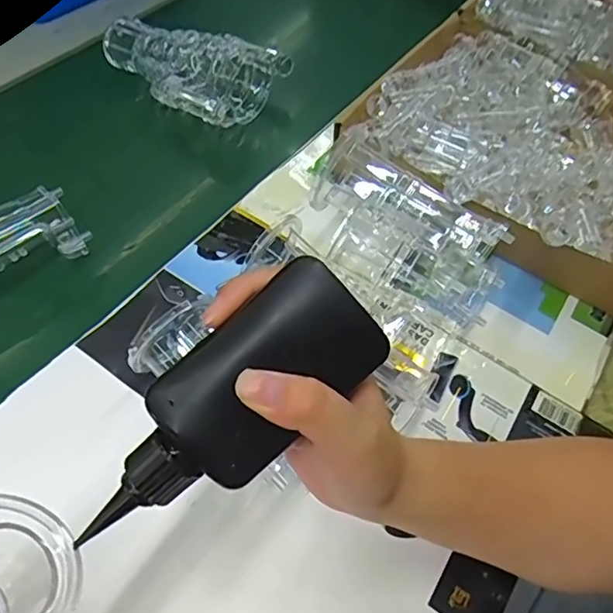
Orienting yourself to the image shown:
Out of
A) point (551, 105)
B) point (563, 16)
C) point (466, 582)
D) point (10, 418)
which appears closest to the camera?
point (466, 582)

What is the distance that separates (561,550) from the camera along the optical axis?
0.970 ft

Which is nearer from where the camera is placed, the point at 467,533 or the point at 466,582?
the point at 467,533

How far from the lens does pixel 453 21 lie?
2.037ft

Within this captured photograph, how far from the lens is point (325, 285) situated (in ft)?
0.693

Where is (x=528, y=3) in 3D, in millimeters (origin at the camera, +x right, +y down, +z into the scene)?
(274, -374, 668)

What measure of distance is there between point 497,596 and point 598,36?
2.124ft

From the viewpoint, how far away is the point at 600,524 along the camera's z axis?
30.1cm

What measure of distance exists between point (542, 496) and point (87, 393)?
30.2 cm

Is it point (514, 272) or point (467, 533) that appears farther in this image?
point (514, 272)

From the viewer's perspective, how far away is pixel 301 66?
1205mm

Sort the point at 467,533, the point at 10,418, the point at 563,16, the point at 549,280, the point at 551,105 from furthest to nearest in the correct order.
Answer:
the point at 563,16, the point at 551,105, the point at 549,280, the point at 10,418, the point at 467,533

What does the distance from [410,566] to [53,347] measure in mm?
351

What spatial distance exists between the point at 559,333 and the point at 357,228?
190mm

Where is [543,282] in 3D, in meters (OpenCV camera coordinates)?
(0.211, -0.021, 0.482)

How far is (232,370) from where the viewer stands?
0.210 metres

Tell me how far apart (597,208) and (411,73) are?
0.726 feet

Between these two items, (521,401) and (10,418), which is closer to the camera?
(10,418)

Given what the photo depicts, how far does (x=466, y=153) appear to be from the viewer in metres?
0.482

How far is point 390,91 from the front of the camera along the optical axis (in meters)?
0.524

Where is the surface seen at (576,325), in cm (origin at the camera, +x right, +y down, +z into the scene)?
(22.9, 1.6, 45.8)

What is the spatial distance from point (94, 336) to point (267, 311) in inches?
9.67

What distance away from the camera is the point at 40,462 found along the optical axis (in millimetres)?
372
